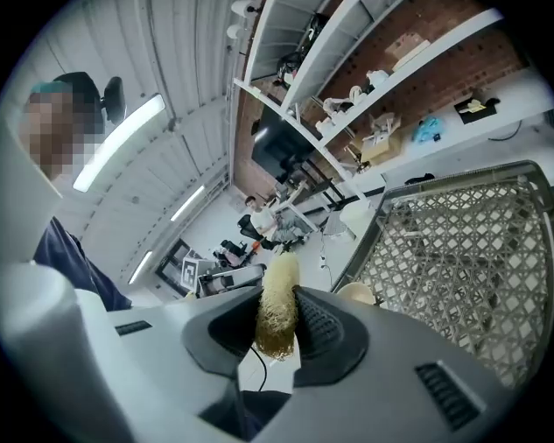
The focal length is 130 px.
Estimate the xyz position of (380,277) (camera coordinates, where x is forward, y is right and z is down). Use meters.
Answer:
(0.281, 0.271, 0.148)

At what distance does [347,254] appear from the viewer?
3.964 ft

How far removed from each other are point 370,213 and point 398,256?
0.759 meters

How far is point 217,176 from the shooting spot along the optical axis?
11.529 feet

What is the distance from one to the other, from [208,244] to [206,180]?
2011 millimetres

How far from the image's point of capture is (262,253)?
372.5 centimetres

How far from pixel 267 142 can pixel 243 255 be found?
133.00 inches

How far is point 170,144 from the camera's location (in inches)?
53.86

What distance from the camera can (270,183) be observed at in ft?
9.664

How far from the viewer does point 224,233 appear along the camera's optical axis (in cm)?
404.3

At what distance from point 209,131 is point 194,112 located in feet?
2.115

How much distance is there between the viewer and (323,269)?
1344 millimetres

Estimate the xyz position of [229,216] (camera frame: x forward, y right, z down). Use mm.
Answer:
(4121, -1516, -152)

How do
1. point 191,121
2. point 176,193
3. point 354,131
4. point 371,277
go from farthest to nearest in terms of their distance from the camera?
1. point 176,193
2. point 191,121
3. point 354,131
4. point 371,277

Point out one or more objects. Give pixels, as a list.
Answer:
- brick wall (452, 23)

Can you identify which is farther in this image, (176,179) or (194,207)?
(194,207)

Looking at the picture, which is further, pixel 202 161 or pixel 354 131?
pixel 202 161

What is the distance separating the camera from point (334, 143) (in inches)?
50.51
